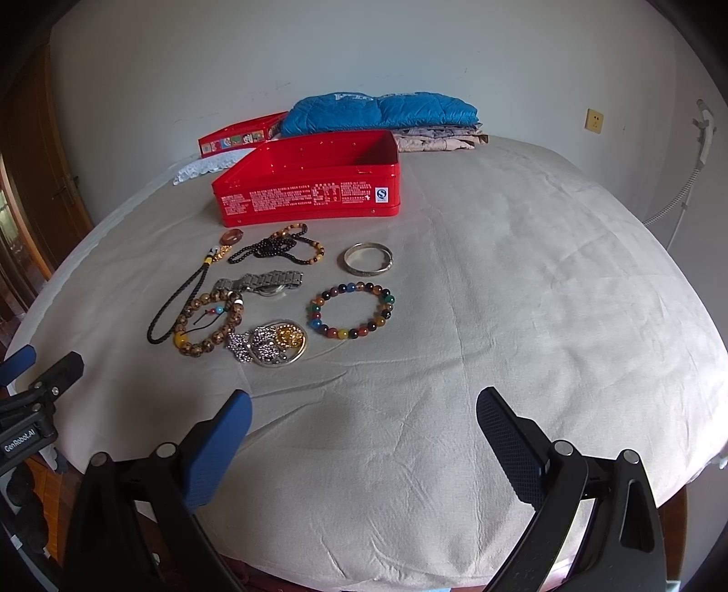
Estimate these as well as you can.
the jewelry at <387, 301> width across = 67 millimeters.
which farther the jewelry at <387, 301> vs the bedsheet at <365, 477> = The jewelry.
